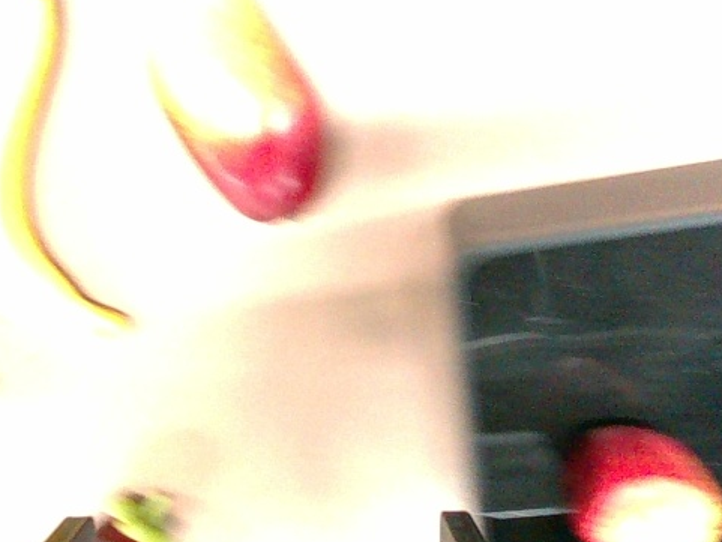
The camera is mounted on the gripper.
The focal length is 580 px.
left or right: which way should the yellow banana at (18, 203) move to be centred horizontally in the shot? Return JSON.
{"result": "right"}
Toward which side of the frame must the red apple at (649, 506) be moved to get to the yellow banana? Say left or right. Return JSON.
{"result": "left"}
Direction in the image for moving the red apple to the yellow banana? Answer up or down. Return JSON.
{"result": "up"}
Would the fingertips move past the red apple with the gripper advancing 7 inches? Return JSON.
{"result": true}
